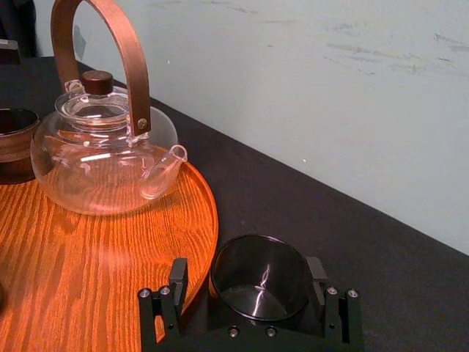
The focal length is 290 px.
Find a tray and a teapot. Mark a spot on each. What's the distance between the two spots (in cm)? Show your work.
Tray: at (74, 269), depth ~ 23.3 cm
Teapot: at (97, 163), depth ~ 25.3 cm
Difference in the image plane ~ 8.8 cm
Depth difference = 25.3 - 23.3 = 2.0 cm
Distance = sqrt(difference in the image plane**2 + depth difference**2) = sqrt(8.8**2 + 2.0**2) = 9.0 cm
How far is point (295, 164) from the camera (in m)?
0.416
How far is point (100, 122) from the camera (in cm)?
25.2
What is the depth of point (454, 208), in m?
0.302
